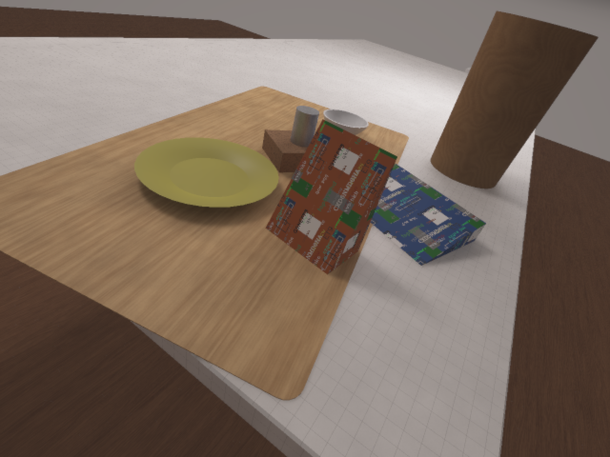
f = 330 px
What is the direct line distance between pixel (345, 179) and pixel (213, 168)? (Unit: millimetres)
187 mm.

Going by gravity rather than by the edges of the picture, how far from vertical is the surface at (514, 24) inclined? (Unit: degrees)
2 deg.

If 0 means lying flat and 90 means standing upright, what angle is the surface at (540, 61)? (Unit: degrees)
88 deg.

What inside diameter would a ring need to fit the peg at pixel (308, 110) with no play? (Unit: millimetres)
32 mm.

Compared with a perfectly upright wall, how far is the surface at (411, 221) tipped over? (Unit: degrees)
76 deg.

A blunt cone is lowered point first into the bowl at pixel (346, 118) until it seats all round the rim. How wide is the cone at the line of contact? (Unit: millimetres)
79 mm.

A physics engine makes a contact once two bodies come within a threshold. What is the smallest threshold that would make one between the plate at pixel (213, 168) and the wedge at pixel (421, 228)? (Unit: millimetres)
80 mm.

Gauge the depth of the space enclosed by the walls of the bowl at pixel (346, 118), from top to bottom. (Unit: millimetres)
22 mm.

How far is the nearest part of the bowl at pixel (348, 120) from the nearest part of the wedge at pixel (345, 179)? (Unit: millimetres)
251 mm.

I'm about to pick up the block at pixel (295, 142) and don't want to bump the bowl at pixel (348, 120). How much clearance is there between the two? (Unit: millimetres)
90 mm.

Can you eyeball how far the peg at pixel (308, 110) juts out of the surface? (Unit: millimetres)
46 mm.

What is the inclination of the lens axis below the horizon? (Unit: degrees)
36 deg.

